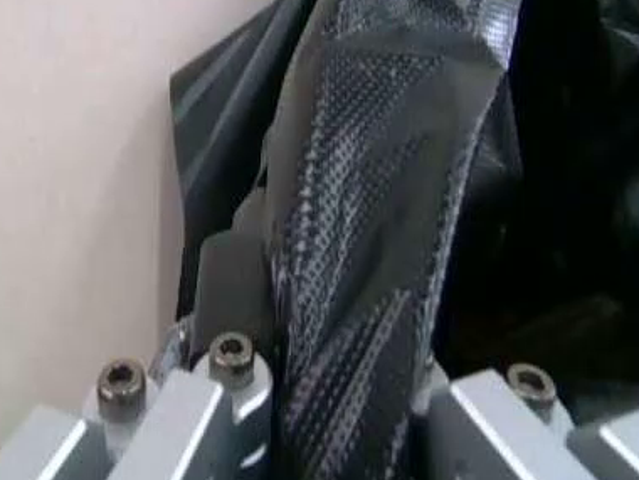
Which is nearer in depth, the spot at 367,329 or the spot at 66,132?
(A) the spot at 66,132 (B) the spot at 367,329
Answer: B
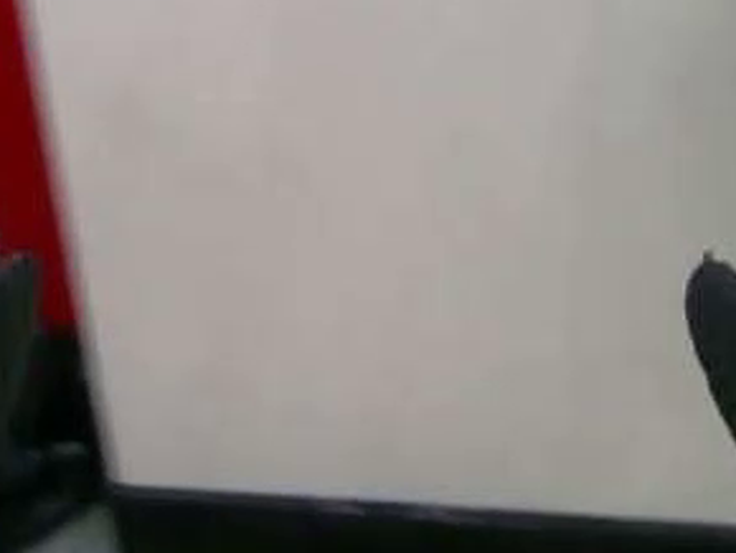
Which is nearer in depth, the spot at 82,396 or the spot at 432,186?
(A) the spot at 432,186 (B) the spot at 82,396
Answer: A
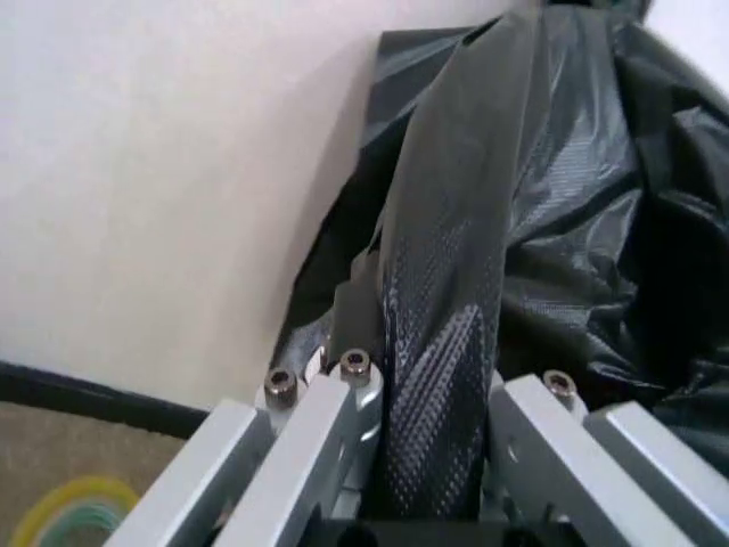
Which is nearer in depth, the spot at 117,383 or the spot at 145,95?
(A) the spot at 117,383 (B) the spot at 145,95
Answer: B
